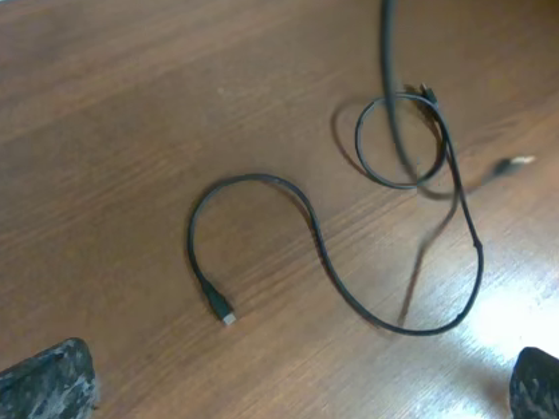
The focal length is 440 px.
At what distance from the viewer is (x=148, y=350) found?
0.400 meters

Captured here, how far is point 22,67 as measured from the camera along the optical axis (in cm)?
45.8

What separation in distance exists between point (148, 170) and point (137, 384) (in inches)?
8.02

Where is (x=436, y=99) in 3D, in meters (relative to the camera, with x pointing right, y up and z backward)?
(0.206, 0.144, -0.556)

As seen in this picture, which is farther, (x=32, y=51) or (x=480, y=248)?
(x=480, y=248)

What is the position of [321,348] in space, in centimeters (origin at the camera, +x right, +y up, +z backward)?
(4.2, -13.9, -43.2)

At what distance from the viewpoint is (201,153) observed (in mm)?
470

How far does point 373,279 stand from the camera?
0.467 m

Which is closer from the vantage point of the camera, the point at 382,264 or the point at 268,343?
the point at 268,343

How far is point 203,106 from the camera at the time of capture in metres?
0.488

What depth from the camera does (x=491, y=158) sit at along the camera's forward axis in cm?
55.4

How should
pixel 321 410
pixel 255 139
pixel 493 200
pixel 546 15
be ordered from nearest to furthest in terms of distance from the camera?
pixel 321 410
pixel 255 139
pixel 493 200
pixel 546 15

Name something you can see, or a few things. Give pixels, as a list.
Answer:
- cables (319, 240)

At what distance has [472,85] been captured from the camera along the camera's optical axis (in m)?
0.587

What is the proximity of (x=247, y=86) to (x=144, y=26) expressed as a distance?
13.3 cm

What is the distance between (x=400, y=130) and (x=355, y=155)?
0.245ft

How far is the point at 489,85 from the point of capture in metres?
0.594

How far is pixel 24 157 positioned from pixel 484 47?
0.602 meters
